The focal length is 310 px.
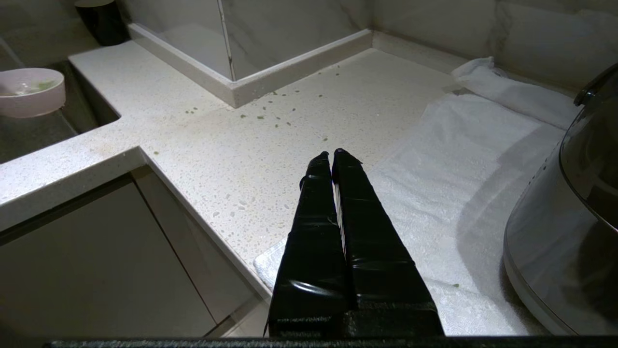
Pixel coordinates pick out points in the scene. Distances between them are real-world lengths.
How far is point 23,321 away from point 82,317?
9.2 centimetres

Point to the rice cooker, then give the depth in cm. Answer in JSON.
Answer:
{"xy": [565, 241], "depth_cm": 23.3}

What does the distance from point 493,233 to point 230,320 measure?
918 mm

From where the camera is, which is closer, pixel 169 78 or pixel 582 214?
pixel 582 214

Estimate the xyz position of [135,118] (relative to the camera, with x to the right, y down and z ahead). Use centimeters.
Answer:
(-31.4, -10.5, 56.6)

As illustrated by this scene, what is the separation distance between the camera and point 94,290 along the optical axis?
60.4 cm

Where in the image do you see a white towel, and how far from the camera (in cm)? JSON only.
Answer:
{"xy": [463, 193], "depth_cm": 41.2}

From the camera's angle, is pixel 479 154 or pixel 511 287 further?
pixel 479 154

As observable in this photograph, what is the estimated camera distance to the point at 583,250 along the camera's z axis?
22.1 cm

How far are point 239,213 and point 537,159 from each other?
0.424 meters

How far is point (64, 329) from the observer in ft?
1.984

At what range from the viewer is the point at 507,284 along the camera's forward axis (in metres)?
0.319

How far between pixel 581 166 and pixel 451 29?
0.517 m

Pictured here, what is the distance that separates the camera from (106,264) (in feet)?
1.938

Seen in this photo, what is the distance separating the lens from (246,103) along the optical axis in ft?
1.946

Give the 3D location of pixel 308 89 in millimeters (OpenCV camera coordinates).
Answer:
(-3, -173, 630)

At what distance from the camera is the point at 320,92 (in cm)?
61.9

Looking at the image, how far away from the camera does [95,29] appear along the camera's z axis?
76.7 cm

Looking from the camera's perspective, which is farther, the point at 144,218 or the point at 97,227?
the point at 144,218
